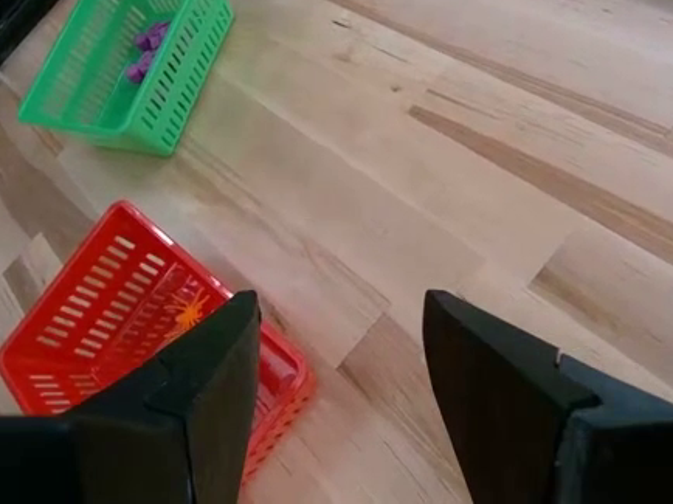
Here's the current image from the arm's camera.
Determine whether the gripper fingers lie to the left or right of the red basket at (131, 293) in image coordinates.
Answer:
right
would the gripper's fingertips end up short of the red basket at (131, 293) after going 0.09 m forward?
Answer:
Yes
